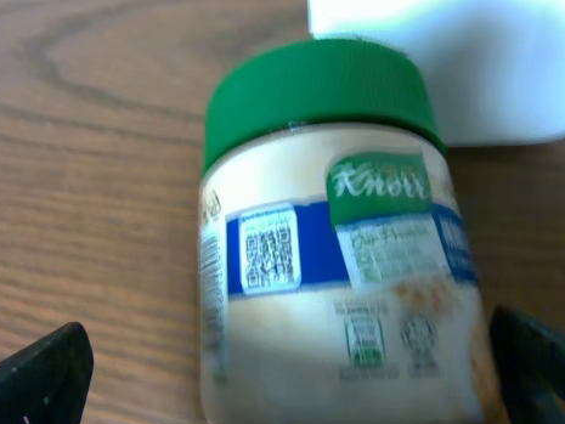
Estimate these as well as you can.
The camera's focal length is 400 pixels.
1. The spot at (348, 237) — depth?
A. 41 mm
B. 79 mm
B
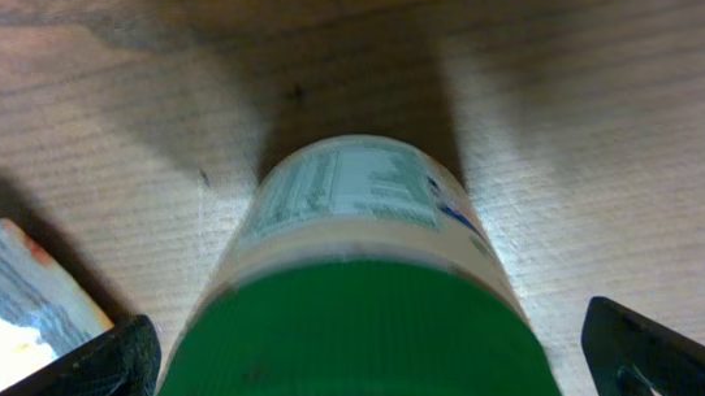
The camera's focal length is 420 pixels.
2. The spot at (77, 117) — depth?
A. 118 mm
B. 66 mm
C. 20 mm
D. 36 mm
A
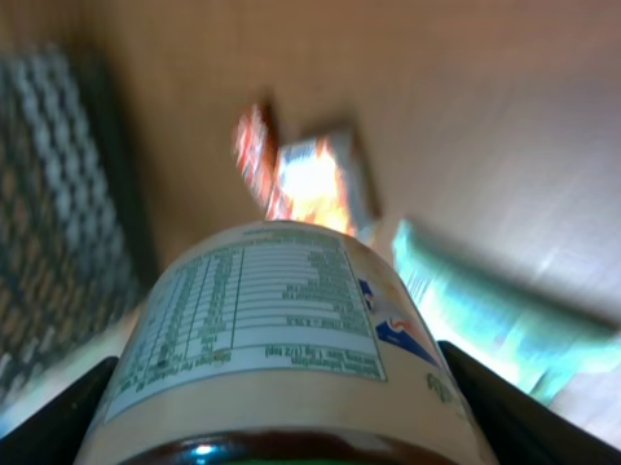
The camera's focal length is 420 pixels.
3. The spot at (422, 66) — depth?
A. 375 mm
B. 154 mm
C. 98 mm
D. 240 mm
D
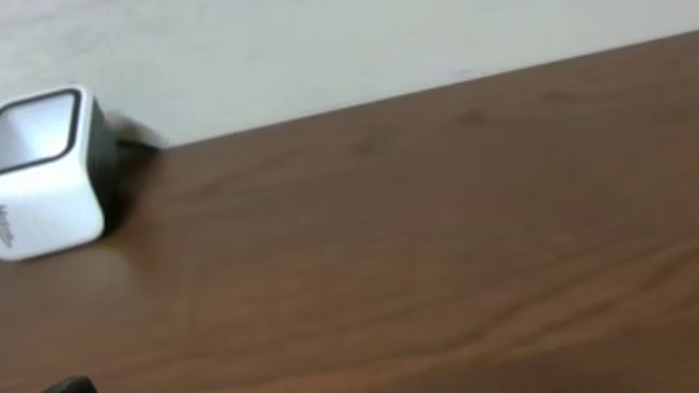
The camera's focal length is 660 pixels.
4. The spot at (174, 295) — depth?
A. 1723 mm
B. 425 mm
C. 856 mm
B
